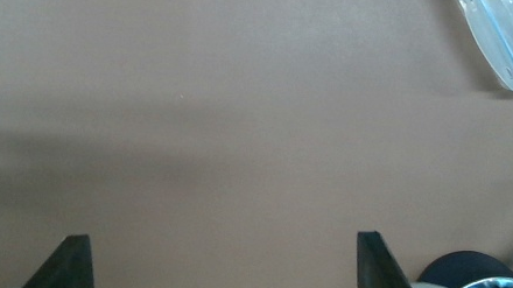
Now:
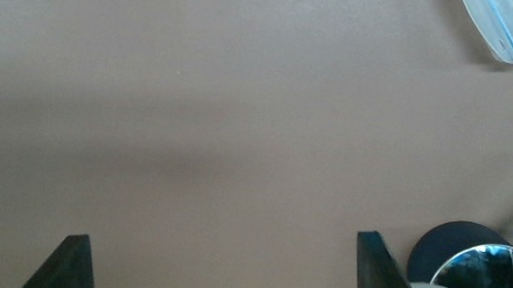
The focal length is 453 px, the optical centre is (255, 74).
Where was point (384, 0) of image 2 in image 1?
[390, 26]
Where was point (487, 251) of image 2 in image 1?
[495, 284]
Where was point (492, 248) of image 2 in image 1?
[500, 282]
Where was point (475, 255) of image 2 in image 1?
out of view
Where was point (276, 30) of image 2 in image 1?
[281, 55]
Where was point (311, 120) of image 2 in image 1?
[316, 146]
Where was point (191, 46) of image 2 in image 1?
[195, 69]
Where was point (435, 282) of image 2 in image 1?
out of view
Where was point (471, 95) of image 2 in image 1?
[478, 122]
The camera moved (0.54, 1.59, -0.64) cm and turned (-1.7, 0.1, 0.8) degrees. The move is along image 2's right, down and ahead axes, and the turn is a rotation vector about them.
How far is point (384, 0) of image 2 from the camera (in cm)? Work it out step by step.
In image 1: (390, 26)
Lens distortion: small
Without the rotation = (390, 26) rotated by (1.7, -0.1, -0.8) degrees = (389, 11)
Disparity in y = 11 - 0 = 11 px
Pixels from centre = 11 - 74 = -63 px
Depth = (focal length × move down - pixels from centre × move ahead) / disparity = (453 × 1.59 - (-63) × (-0.64)) / 11 = (720.27 - 40.32) / 11 = 679.95 / 11 = 61.8 cm
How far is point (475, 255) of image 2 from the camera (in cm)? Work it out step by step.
In image 1: out of view, so can't triangulate
Estimated depth ≈ 58.1 cm
